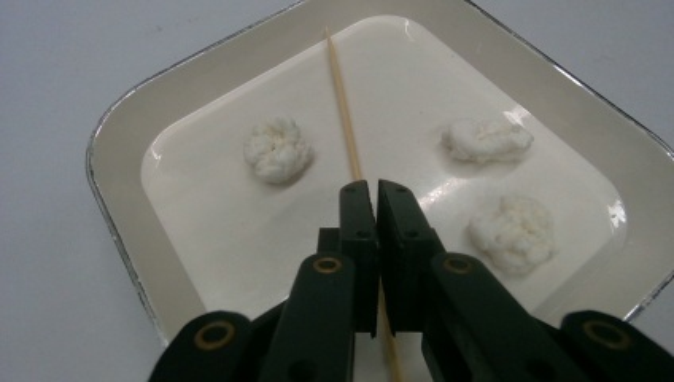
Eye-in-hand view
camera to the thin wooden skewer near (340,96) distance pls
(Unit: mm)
I'd estimate 138 mm.

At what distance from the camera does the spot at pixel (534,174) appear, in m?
About 0.121 m.

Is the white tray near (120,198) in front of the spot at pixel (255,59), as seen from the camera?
yes

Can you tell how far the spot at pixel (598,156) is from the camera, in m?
Its depth is about 0.119 m.

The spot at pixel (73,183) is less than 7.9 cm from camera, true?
no

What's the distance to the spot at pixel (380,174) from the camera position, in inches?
Maybe 4.9 in.

